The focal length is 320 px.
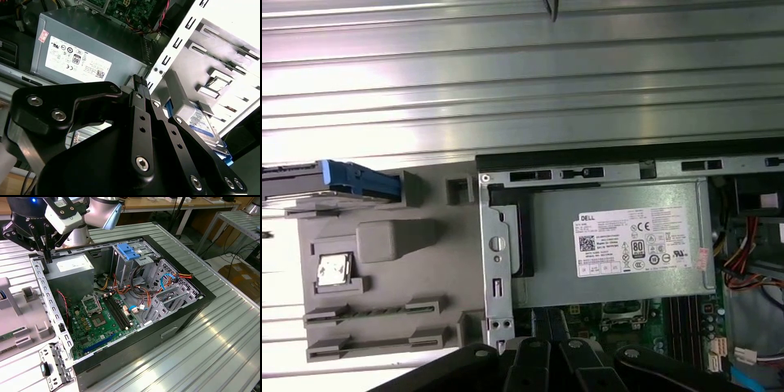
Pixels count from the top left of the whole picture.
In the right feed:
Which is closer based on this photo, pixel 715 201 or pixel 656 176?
pixel 656 176

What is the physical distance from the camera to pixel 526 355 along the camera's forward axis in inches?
4.11

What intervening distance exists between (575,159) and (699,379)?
0.463 ft

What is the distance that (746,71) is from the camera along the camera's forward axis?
38.6cm

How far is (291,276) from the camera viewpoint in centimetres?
37.1

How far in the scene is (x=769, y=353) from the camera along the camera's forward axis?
36.6cm

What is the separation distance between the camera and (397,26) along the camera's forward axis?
383 millimetres

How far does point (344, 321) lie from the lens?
0.363 metres

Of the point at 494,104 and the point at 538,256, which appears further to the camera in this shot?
the point at 494,104

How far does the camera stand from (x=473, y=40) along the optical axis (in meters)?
0.383

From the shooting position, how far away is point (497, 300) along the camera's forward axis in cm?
19.9

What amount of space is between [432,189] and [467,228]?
0.059 metres

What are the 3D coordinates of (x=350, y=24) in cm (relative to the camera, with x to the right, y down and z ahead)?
(-20.7, -21.0, 38.2)

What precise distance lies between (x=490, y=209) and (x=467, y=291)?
7.70 inches

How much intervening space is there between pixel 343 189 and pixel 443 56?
0.227 meters

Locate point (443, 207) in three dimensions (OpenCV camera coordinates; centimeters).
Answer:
(-9.1, 0.8, 36.8)

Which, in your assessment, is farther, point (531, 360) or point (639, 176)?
point (639, 176)
